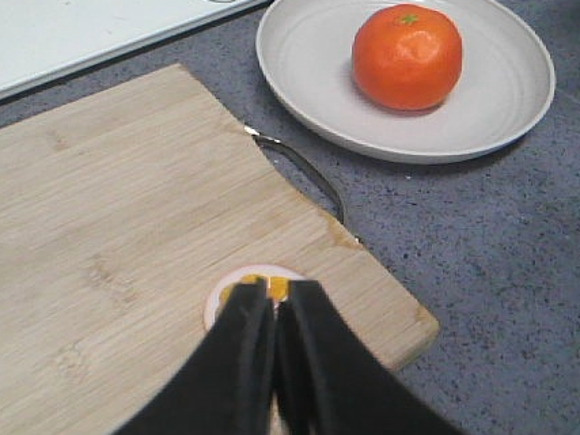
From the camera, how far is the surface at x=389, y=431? 2.9 inches
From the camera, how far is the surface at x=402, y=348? 12.3 inches
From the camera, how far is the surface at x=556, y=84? 18.3 inches
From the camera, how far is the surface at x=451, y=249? 14.5 inches
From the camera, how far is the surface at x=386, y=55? 15.9 inches
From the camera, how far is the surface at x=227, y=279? 12.8 inches
